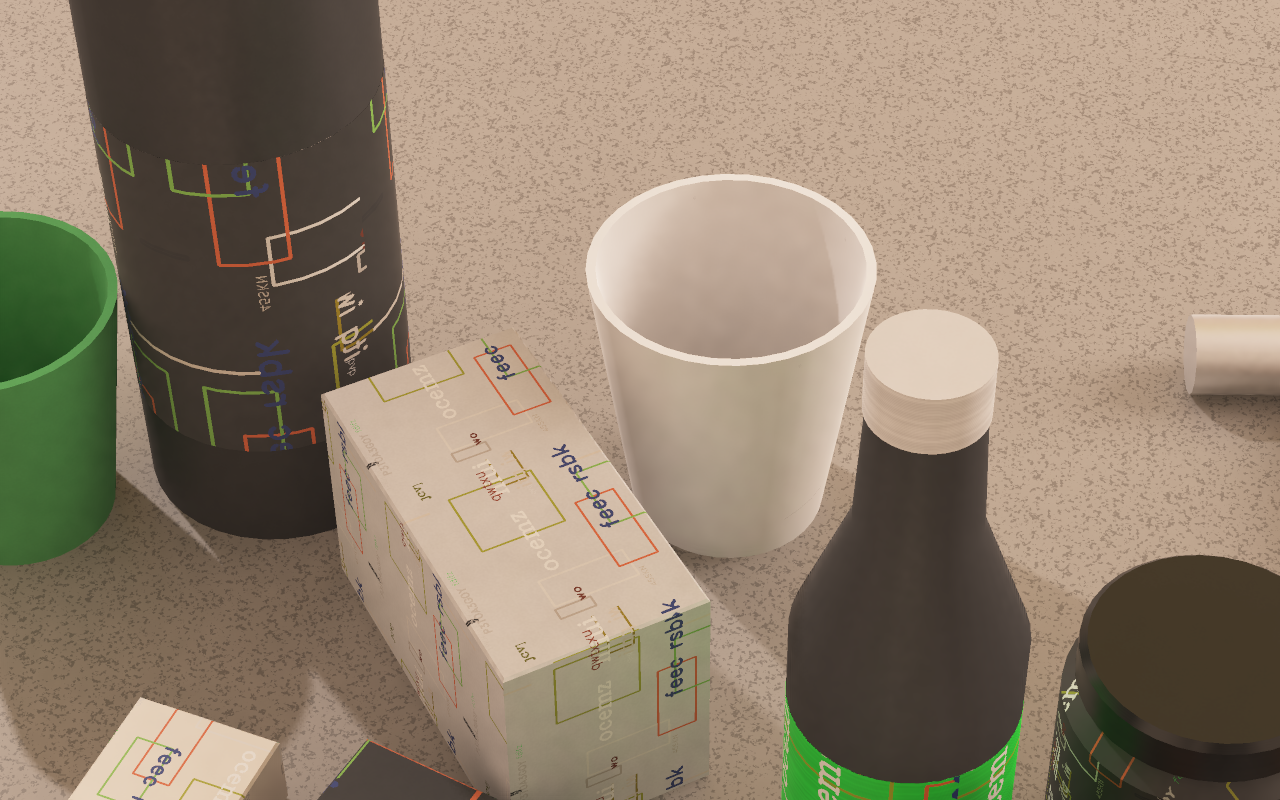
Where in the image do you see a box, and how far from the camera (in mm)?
(519, 579), 804 mm

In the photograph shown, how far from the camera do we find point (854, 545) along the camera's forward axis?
679mm

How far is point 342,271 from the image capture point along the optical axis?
86.0 cm

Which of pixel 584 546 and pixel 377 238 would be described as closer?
pixel 584 546

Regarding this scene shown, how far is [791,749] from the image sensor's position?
28.63 inches

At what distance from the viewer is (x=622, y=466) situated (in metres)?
0.95

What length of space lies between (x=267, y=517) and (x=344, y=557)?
31 mm

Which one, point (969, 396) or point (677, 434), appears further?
point (677, 434)

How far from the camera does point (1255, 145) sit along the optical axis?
1.06 meters

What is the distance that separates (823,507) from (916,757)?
24.0 cm

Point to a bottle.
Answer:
[911,592]

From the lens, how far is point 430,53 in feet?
3.64

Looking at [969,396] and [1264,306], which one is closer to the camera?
[969,396]

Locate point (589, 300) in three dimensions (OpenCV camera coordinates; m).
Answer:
(-0.018, -0.035, 1.005)

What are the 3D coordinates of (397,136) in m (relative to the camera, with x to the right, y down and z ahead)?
(-0.091, -0.099, 1.073)

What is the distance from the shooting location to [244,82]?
31.39 inches

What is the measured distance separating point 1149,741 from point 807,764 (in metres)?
0.09

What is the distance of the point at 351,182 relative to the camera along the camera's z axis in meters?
0.84

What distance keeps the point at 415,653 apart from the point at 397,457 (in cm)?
6.3
